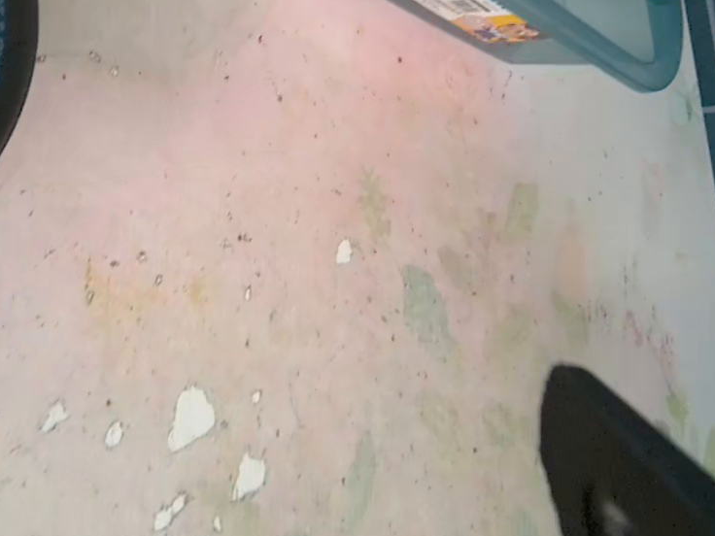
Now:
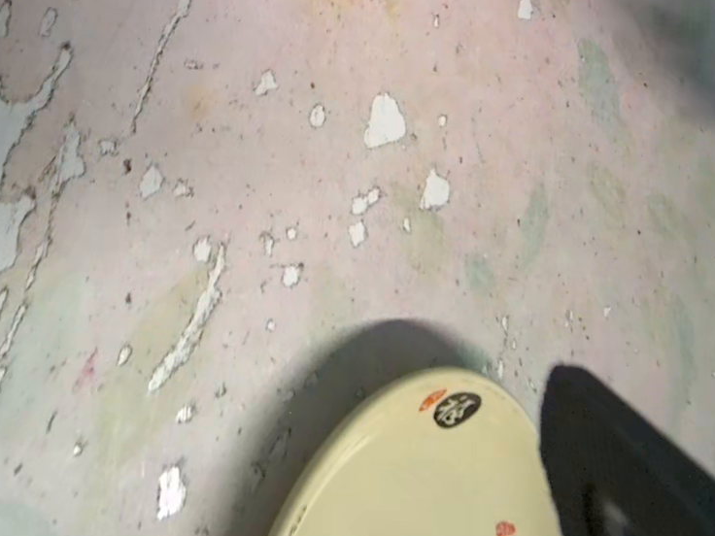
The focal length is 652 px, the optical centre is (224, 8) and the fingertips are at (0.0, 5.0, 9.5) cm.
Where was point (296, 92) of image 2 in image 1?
[89, 416]
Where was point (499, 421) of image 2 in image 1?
out of view
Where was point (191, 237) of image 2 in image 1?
out of view
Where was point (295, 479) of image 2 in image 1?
out of view
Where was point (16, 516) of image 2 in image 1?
out of view
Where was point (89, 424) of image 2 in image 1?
out of view
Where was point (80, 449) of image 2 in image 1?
out of view
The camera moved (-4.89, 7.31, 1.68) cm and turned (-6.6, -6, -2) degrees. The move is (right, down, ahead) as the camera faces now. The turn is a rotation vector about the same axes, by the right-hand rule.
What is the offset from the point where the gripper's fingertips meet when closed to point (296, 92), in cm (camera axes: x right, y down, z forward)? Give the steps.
In image 1: (89, 416)
Lens distortion: small, but non-square pixels can throw off triangulation
Depth: about 21.4 cm
Right of the camera: about 2.4 cm
Down from the camera: about 2.6 cm
From the fingertips = (right, down, depth) - fingertips = (2.4, 2.6, 21.4) - (0.0, 5.0, 9.5) = (2.4, -2.4, 11.9) cm
If I closed now, would that point be between the fingertips? no
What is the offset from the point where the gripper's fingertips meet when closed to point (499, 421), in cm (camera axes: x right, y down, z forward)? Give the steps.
In image 1: out of view, so can't triangulate
Depth: about 23.6 cm
Right of the camera: about 10.0 cm
Down from the camera: about 14.0 cm
From the fingertips = (right, down, depth) - fingertips = (10.0, 14.0, 23.6) - (0.0, 5.0, 9.5) = (10.0, 9.0, 14.1) cm
If I closed now, would that point be between the fingertips? no
